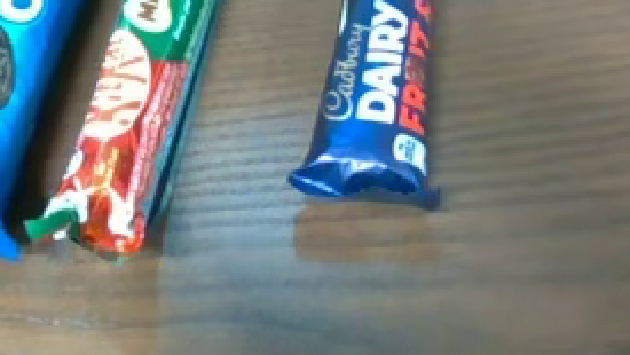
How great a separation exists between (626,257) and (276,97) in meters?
0.104

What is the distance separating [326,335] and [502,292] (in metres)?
0.046

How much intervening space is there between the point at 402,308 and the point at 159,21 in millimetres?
106

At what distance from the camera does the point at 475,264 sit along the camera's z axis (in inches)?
8.14

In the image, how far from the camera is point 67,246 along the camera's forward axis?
20.7 cm

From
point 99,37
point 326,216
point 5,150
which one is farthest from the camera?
point 99,37

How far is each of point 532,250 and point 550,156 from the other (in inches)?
1.18

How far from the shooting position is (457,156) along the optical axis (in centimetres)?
22.3

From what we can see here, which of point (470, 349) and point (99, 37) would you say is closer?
point (470, 349)

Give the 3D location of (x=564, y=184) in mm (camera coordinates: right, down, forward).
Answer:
(66, 2, 219)

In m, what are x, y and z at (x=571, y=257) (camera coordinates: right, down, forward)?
(0.064, 0.021, 0.208)

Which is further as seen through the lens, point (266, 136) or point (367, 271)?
point (266, 136)

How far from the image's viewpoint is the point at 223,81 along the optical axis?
0.777ft

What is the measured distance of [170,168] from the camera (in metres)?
0.219

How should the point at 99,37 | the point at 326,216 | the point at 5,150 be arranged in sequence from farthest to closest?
the point at 99,37, the point at 326,216, the point at 5,150

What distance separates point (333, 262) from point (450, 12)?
0.095m

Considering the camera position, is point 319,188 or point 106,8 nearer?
point 319,188

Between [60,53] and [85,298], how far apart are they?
0.258 feet

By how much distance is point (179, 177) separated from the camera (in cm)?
21.9

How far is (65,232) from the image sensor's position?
189 millimetres

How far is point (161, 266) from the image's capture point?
20.5cm

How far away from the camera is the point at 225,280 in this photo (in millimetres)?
203

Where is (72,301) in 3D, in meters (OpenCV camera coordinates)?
(-0.067, 0.035, 0.199)
